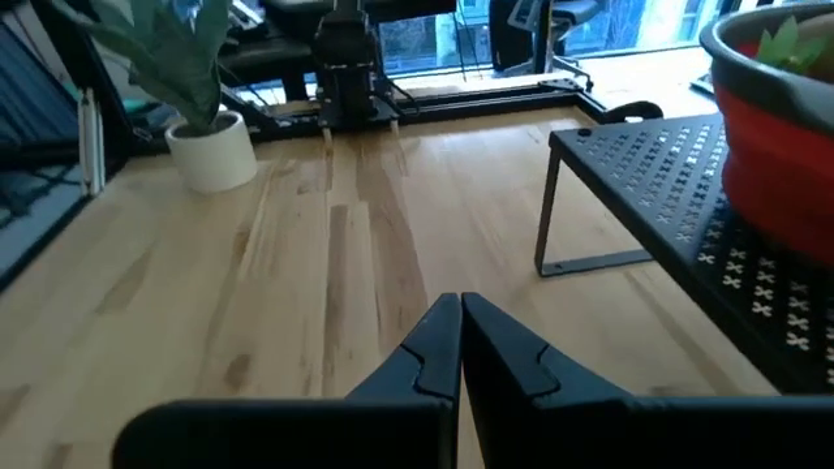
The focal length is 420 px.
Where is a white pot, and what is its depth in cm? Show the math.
Location: (215, 162)
Endpoints: (176, 164), (251, 142)
Apparent size = √((251 − 176)² + (164 − 142)²) = 78 px
Real size ≈ 9.5 cm
Depth = focal length × real size ÷ apparent size = 420 × 9.5 ÷ 78 = 51.2 cm
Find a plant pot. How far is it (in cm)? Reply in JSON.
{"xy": [774, 103], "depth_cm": 14.2}
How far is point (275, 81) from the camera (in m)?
0.94
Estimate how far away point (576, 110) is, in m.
0.70
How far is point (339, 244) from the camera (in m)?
0.44
